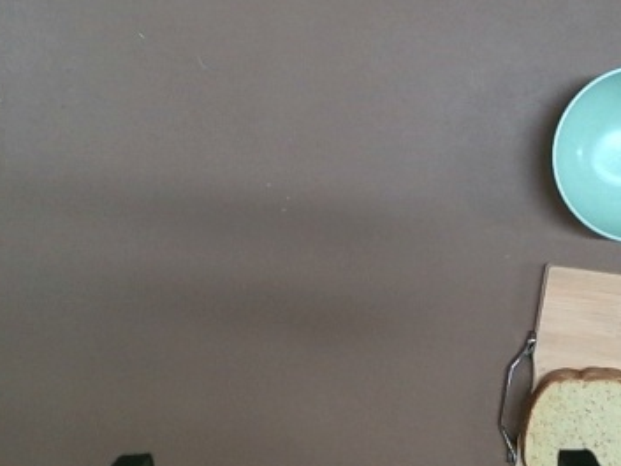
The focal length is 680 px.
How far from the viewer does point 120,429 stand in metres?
0.63

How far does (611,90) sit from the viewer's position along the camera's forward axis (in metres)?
0.50

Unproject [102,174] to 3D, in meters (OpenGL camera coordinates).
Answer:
(-0.174, 0.050, -0.605)

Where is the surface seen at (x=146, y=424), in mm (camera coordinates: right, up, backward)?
(-142, -169, -627)

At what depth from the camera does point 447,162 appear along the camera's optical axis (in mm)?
552

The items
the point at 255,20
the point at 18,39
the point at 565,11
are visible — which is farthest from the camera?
the point at 18,39

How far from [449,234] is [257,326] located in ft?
0.60

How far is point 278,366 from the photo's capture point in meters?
0.60

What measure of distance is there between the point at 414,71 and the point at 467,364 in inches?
9.87

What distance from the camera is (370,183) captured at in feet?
1.86

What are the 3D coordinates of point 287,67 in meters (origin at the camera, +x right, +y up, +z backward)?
(-0.018, 0.137, -0.566)

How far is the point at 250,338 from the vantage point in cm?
60.0

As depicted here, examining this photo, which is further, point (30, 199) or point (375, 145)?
point (30, 199)

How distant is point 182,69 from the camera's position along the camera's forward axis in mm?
581

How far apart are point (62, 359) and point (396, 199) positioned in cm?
32.7

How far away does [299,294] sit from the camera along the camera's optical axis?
588mm

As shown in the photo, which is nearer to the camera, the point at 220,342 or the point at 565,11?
the point at 565,11

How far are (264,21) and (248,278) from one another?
21.5 cm

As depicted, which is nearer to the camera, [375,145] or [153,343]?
[375,145]

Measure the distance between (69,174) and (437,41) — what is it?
0.33m

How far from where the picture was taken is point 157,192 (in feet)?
1.96

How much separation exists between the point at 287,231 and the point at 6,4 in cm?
30.3

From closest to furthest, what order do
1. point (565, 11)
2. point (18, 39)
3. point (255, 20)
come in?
point (565, 11) < point (255, 20) < point (18, 39)
